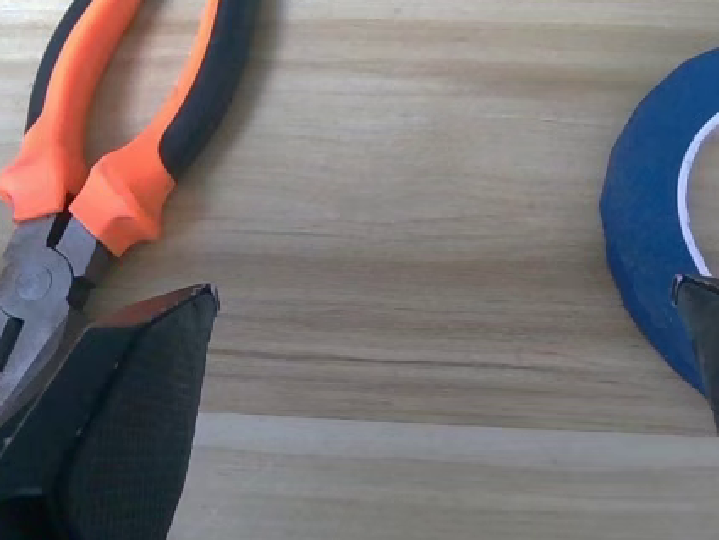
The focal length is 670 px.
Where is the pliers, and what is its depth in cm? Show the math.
Pixel: (80, 217)
Edge pixels: (18, 153), (160, 209)
Apparent span = √((160 − 18)² + (209 − 153)²) = 153 px
Real span ≈ 3.8 cm
Distance from the camera = focal length × real span ÷ apparent span = 670 × 3.8 ÷ 153 = 16.6 cm
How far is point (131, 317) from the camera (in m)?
0.082
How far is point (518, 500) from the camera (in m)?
0.154
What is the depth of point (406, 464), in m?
0.157
